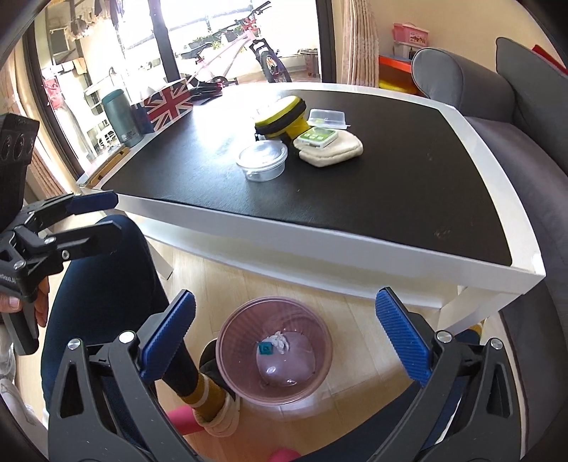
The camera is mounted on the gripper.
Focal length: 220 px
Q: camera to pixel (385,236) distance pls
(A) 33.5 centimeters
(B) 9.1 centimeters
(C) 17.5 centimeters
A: C
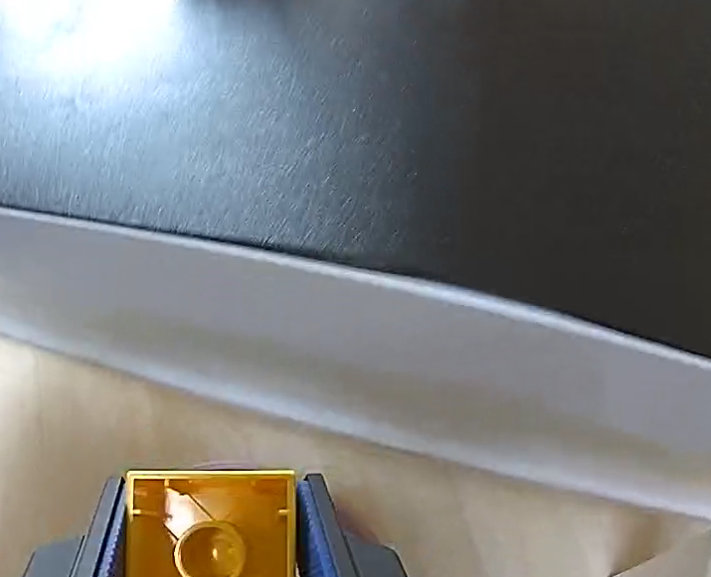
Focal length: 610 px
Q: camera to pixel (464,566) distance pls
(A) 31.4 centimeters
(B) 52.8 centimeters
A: B
